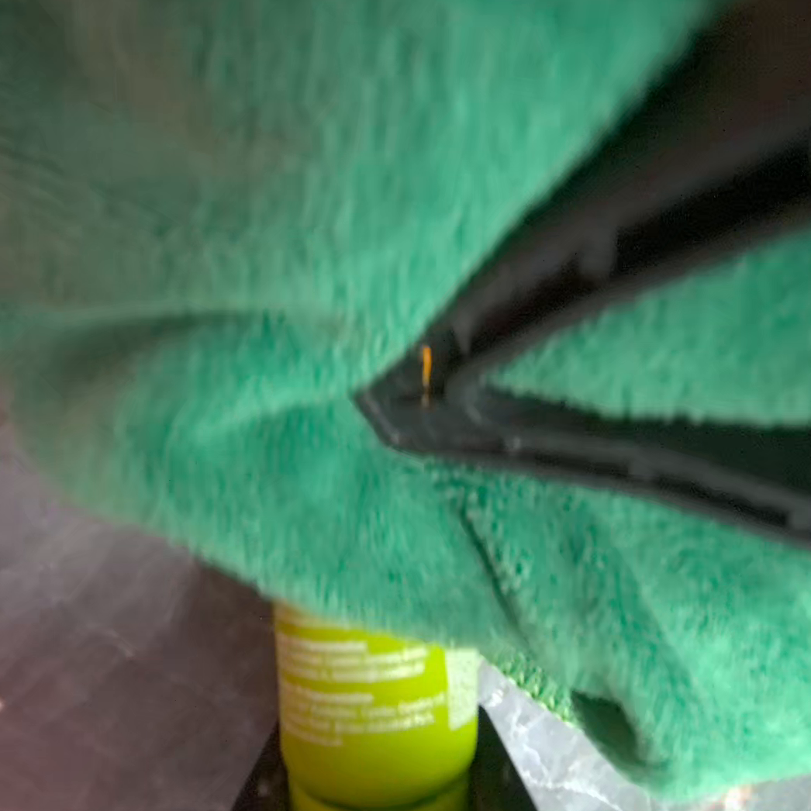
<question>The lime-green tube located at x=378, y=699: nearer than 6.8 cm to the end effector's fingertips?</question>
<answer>Yes.</answer>
